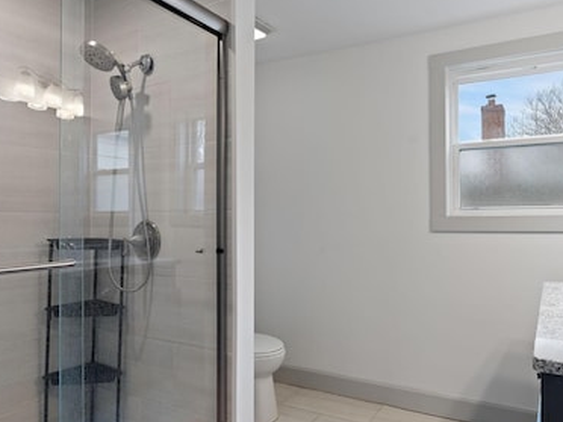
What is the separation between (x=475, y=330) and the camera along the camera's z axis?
2320 mm

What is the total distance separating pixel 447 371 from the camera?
239 cm

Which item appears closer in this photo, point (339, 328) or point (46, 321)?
point (46, 321)

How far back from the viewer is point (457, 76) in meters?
2.50

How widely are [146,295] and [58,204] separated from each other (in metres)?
0.48

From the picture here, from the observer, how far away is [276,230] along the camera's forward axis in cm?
309

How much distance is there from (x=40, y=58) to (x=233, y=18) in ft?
2.51

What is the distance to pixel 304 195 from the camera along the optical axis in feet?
9.68

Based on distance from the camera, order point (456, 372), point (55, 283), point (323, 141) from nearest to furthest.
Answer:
point (55, 283) < point (456, 372) < point (323, 141)

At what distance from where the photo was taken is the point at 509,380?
87.1 inches

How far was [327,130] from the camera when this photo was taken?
286 cm

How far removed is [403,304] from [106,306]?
1670 mm

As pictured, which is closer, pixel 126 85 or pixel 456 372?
pixel 126 85

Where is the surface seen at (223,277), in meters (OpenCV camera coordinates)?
(-0.24, 0.29, 1.85)

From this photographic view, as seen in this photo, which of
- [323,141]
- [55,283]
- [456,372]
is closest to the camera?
[55,283]

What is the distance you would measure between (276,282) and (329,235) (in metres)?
0.55

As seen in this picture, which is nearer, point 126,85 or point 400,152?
point 126,85

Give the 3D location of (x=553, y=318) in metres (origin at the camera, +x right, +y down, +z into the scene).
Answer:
(0.84, 0.33, 1.25)

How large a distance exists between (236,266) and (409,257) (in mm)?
1212

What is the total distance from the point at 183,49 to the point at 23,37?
23.6 inches

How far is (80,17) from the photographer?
5.09ft

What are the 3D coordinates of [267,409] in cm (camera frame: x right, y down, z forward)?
(-7, 113, 242)

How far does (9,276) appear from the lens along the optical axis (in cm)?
179
